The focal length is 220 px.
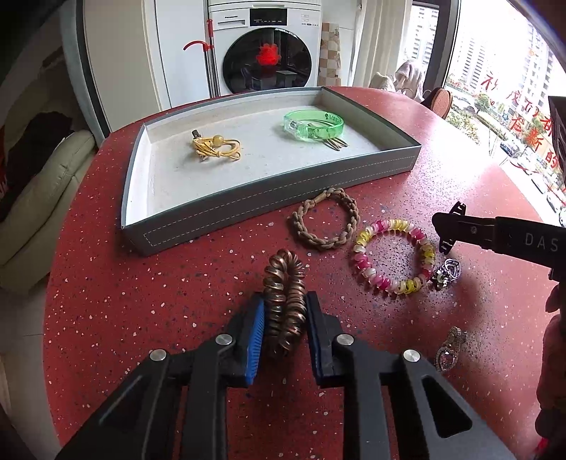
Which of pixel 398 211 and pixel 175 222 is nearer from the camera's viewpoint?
pixel 175 222

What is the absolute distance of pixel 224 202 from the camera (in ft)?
0.466

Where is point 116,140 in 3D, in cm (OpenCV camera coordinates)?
(-31.7, -19.1, 28.4)

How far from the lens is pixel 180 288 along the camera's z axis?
13.4 centimetres

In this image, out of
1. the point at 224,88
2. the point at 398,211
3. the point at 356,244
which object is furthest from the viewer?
the point at 224,88

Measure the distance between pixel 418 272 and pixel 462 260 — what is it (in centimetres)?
6.0

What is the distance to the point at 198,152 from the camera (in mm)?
194

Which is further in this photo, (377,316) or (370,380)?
(377,316)

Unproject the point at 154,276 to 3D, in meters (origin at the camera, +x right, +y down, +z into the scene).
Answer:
(-0.096, 0.025, 0.138)

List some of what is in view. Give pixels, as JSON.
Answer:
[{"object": "washing machine", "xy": [263, 46]}, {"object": "window", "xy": [513, 117]}]

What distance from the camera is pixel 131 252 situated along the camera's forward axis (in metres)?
0.150

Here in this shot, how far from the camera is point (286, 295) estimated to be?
11.4 centimetres

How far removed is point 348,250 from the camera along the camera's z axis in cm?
15.3

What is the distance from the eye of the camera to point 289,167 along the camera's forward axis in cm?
20.1

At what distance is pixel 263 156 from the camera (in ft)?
0.693

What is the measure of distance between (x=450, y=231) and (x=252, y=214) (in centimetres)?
15.4

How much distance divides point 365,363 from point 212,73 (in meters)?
1.079

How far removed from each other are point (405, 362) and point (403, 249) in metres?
0.111
